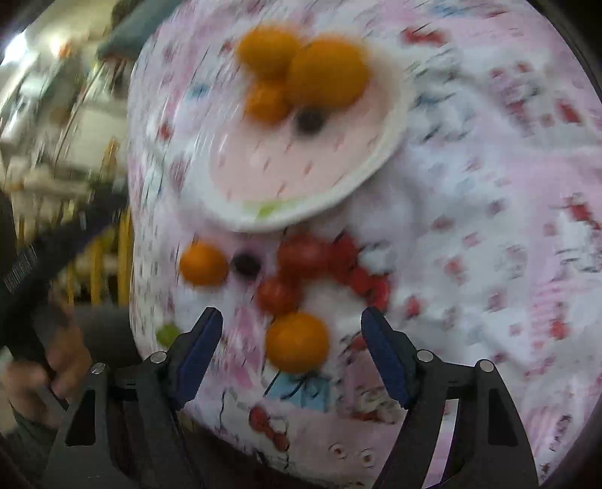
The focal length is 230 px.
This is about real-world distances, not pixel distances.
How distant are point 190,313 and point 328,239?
0.516 ft

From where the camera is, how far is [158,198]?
0.255 m

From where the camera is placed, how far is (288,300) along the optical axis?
0.148 meters

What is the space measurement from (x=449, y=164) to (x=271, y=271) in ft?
0.474

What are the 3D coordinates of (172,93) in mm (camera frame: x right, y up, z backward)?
(-188, 248, -268)

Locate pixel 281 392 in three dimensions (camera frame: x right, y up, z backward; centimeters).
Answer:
(-0.7, -10.4, -14.8)

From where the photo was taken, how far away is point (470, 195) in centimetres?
9.7

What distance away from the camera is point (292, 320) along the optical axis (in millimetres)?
140

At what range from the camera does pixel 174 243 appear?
23.4 cm

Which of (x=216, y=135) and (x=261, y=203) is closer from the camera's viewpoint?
(x=261, y=203)

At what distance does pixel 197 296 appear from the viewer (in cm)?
21.1

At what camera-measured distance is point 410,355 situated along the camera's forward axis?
73mm

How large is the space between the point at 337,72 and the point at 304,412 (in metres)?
0.235

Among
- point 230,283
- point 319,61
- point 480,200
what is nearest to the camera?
point 480,200

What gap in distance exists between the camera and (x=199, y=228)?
0.218 metres

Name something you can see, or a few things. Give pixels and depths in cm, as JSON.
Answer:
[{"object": "loose round orange tangerine", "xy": [297, 340], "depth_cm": 13.1}]

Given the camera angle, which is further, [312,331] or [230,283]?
[230,283]

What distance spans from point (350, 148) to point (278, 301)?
0.115 metres
